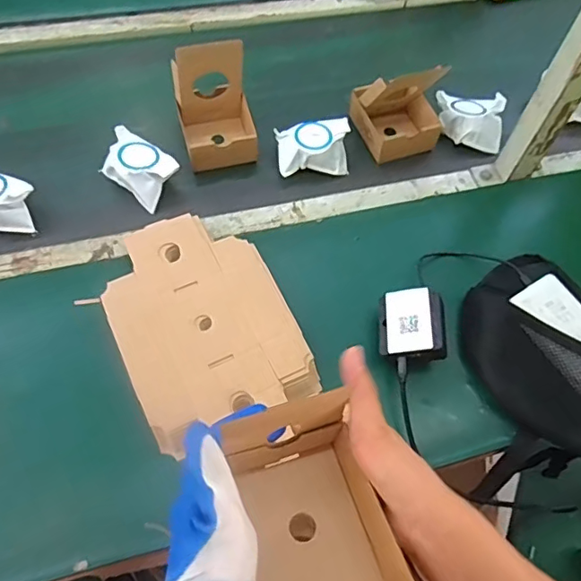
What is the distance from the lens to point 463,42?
1030mm

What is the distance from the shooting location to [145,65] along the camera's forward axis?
0.87 m

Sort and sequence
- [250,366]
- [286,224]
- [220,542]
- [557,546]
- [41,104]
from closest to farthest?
[220,542] < [250,366] < [286,224] < [41,104] < [557,546]

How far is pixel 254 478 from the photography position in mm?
417

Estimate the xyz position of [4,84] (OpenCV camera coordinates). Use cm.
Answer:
(-45.1, -32.4, 83.5)

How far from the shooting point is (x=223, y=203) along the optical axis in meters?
0.79

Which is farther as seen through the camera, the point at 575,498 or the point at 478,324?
the point at 575,498

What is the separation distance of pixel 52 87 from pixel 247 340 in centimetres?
55.1

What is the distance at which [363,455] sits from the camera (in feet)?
1.21

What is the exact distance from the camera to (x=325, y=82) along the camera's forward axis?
0.95 metres

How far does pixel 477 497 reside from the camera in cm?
55.0

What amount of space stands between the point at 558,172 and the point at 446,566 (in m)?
0.65

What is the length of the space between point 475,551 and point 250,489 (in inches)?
6.60

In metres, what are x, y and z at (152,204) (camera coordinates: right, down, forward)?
(-0.189, -0.118, 0.726)

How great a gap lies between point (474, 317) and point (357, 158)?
31.2 cm

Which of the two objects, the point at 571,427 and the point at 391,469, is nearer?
the point at 391,469

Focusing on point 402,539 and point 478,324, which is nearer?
point 402,539

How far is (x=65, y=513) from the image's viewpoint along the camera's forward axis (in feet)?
1.91

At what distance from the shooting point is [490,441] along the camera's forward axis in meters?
0.58

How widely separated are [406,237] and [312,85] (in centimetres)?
36.0

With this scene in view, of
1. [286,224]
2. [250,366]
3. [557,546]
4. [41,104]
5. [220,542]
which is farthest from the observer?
[557,546]

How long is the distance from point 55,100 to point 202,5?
34.5 cm

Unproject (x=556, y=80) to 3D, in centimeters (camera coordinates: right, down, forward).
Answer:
(32.6, -25.8, 63.9)
